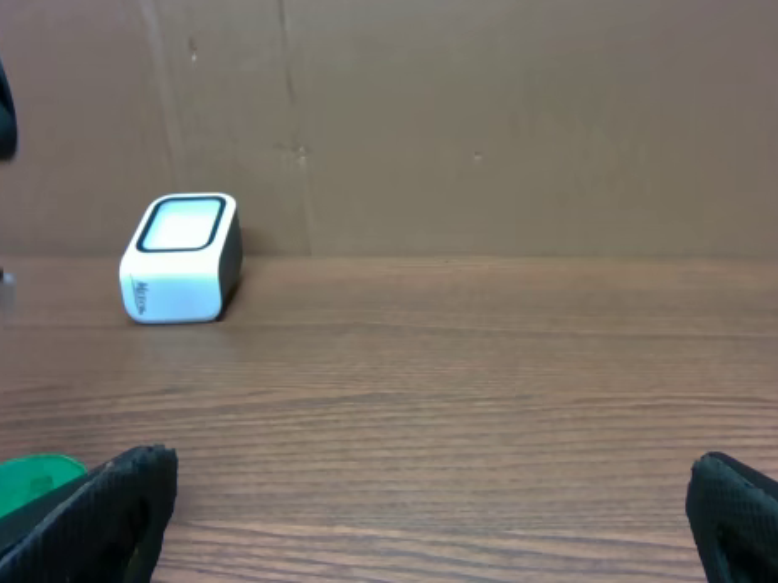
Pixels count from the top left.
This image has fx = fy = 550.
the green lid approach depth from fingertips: 0.098 m
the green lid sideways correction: left: 0.174 m
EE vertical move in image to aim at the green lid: down
